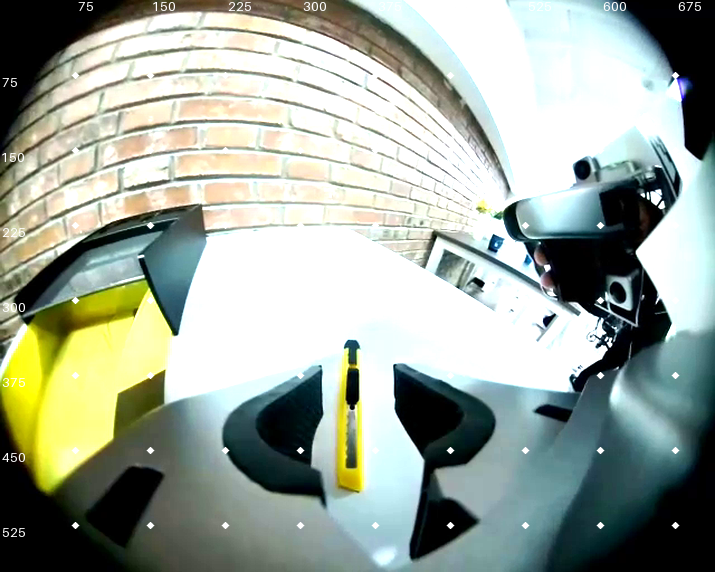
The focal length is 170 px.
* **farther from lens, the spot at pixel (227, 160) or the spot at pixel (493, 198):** spot at pixel (493, 198)
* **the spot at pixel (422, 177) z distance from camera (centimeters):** 60.2
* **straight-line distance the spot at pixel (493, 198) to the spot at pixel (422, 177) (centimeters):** 132.9
